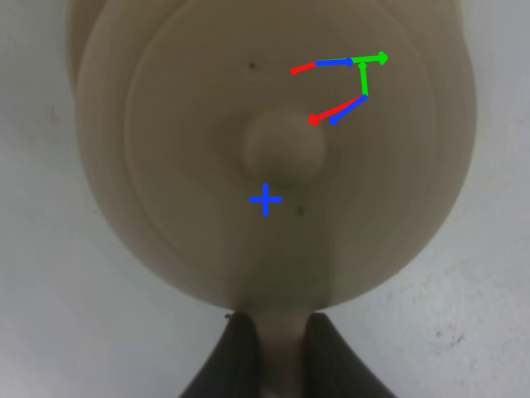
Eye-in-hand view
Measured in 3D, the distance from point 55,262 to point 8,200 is 1.1 inches.
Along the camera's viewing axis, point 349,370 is 3.6 inches out.
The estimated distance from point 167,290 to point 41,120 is 2.9 inches.
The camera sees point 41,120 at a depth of 6.4 inches.
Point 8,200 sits 6.9 inches from the camera.
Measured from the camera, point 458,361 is 7.9 inches away.
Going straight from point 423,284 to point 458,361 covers 1.6 inches.
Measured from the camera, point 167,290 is 7.5 inches away.
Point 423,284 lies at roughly 7.3 inches from the camera.
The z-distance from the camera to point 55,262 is 7.3 inches.
